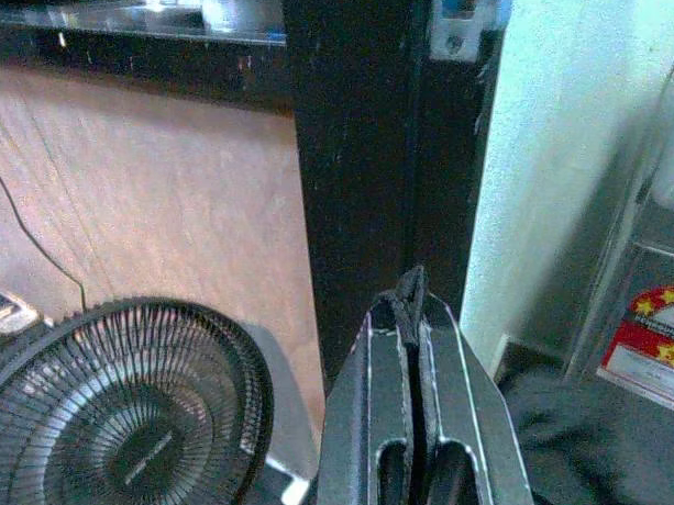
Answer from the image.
[request] If I'm looking through this camera, how far away is point (40,223)? [millimetres]
[reply] 913 mm
[request] Depth of the red sticker at pixel (651,341) from the viewer? [millimetres]
[reply] 442 mm
[request] More than 400 mm between the camera and point (265,392)?
[reply] Yes
[request] Find the depth of point (101,361). [millimetres]
[reply] 462 mm
[request] Give me the range from the camera to point (588,362). [millimetres]
[reply] 509 mm
[request] How far does point (588,362) sit from point (101,361)? [millimetres]
[reply] 529 mm
[request] Depth reading at point (240,244)? [millimetres]
[reply] 559 mm
[request] How far is the red sticker at pixel (651,341) away from point (240,244)? [millimetres]
[reply] 460 mm
